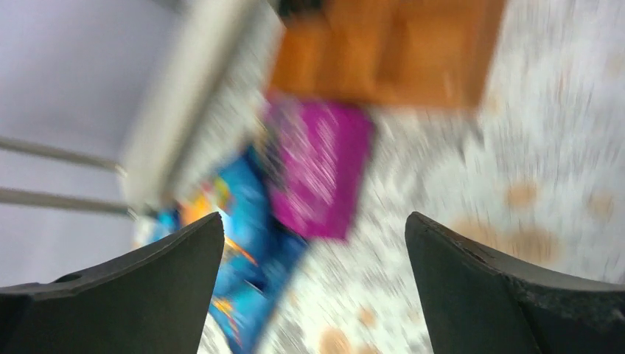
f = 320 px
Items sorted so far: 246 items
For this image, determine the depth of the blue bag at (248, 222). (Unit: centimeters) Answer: 34.5 cm
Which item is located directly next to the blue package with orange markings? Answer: The magenta package is next to it.
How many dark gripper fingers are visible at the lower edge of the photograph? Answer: Two dark gripper fingers are visible.
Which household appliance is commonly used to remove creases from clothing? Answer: An iron
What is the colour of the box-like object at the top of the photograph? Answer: Orange-brown
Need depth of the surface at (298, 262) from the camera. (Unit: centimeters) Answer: 36.9 cm
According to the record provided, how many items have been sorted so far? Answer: A total of 246 items have been sorted so far.
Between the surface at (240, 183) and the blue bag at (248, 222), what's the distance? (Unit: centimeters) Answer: 4.6 cm
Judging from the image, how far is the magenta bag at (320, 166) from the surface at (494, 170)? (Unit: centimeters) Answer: 14.9 cm
